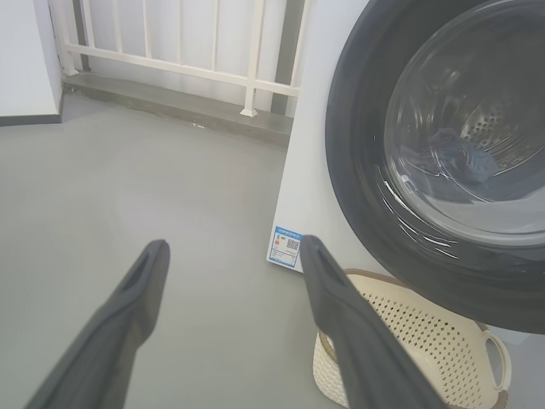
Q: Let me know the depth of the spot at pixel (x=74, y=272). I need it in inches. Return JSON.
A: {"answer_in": 26.3}
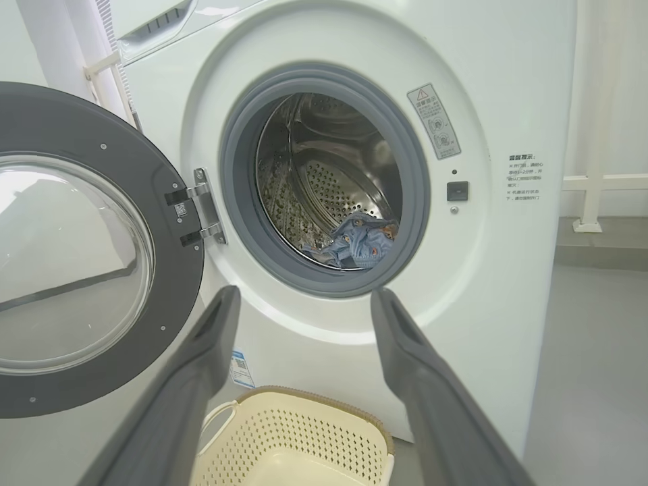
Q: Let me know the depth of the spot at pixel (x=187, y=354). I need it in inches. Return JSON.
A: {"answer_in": 3.0}
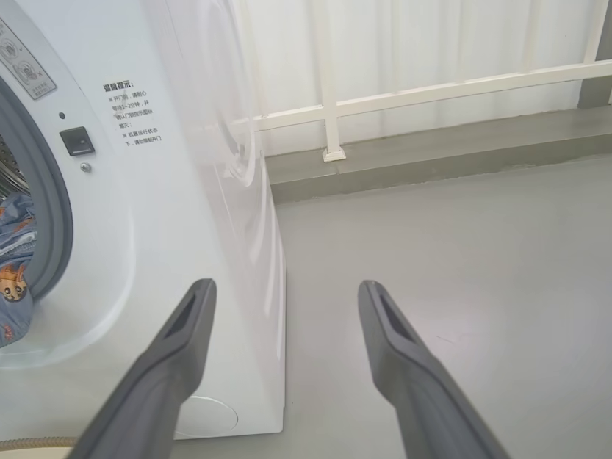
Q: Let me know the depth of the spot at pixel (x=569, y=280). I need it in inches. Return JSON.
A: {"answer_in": 28.9}
